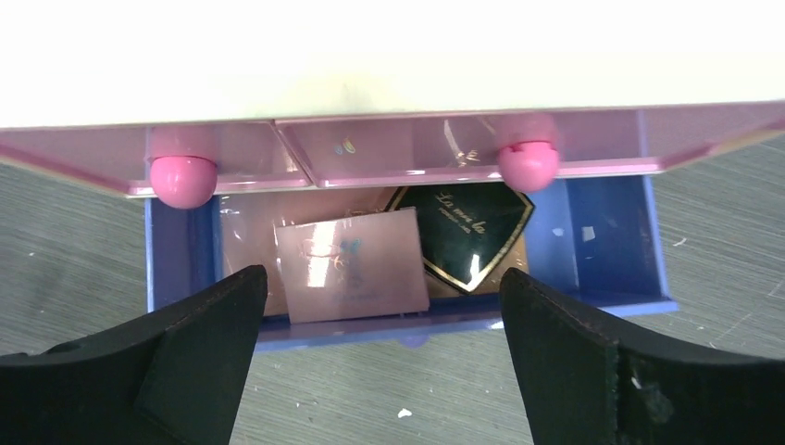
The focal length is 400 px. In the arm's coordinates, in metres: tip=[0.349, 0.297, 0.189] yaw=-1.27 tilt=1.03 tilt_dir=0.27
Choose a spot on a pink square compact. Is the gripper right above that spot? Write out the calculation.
Pink square compact: pixel (352, 264)
Going straight down, the gripper lands at: (376, 279)
Offset right in the picture ≈ -0.012 m
Offset up in the picture ≈ 0.007 m
Picture right, in the arm's axes = (cos(yaw), sin(yaw)) = (cos(-1.27), sin(-1.27)) = (0.296, -0.955)
Picture up, in the arm's axes = (-sin(yaw), cos(yaw)) = (0.955, 0.296)
Move = offset right × picture right + offset up × picture up = -0.012 × (0.296, -0.955) + 0.007 × (0.955, 0.296) = (0.003, 0.014) m
Target = tip + move = (0.349, 0.297) + (0.003, 0.014) = (0.352, 0.311) m
Distance to move = √(0.003² + 0.014²) = 0.014 m
Lined up (within 0.02 m)? 0.014 < 0.02, so yes
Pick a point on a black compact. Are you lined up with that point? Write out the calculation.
Black compact: pixel (472, 232)
Going straight down, the gripper lands at: (376, 279)
Offset right in the picture ≈ 0.051 m
Offset up in the picture ≈ 0.025 m
Picture right, in the arm's axes = (cos(yaw), sin(yaw)) = (cos(-1.27), sin(-1.27)) = (0.296, -0.955)
Picture up, in the arm's axes = (-sin(yaw), cos(yaw)) = (0.955, 0.296)
Move = offset right × picture right + offset up × picture up = 0.051 × (0.296, -0.955) + 0.025 × (0.955, 0.296) = (0.039, -0.041) m
Target = tip + move = (0.349, 0.297) + (0.039, -0.041) = (0.388, 0.256) m
Distance to move = √(0.039² + (-0.041)²) = 0.057 m
Lined up (within 0.02 m)? 0.057 ≥ 0.02, so no
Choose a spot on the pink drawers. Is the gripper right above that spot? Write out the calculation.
Pink drawers: pixel (390, 149)
Going straight down, the gripper lands at: (376, 279)
Offset right in the picture ≈ 0.002 m
Offset up in the picture ≈ 0.037 m
Picture right, in the arm's axes = (cos(yaw), sin(yaw)) = (cos(-1.27), sin(-1.27)) = (0.296, -0.955)
Picture up, in the arm's axes = (-sin(yaw), cos(yaw)) = (0.955, 0.296)
Move = offset right × picture right + offset up × picture up = 0.002 × (0.296, -0.955) + 0.037 × (0.955, 0.296) = (0.036, 0.009) m
Target = tip + move = (0.349, 0.297) + (0.036, 0.009) = (0.385, 0.306) m
Distance to move = √(0.036² + 0.009²) = 0.037 m
Lined up (within 0.02 m)? 0.037 ≥ 0.02, so no
